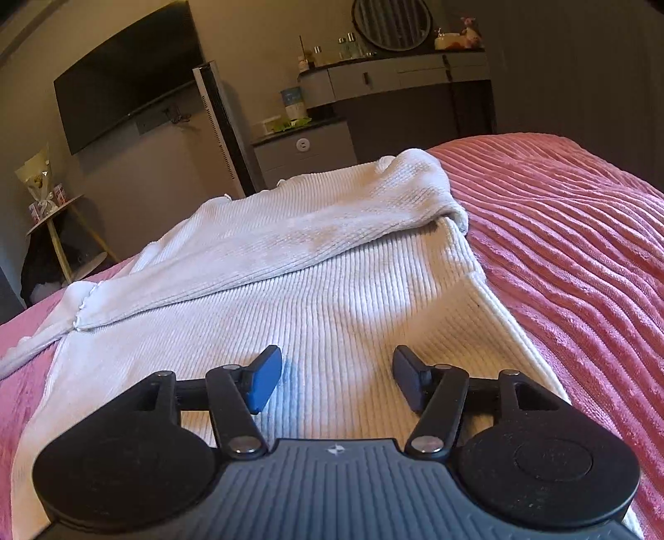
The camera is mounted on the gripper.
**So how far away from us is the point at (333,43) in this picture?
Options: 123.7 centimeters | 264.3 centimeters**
123.7 centimeters

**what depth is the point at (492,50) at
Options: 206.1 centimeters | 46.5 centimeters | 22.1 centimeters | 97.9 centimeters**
97.9 centimeters

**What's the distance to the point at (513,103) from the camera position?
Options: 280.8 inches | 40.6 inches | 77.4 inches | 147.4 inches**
40.6 inches

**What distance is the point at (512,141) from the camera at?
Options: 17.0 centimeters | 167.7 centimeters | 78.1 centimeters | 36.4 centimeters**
36.4 centimeters

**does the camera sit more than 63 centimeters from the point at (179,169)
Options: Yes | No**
Yes

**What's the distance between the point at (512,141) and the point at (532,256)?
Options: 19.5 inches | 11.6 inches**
11.6 inches

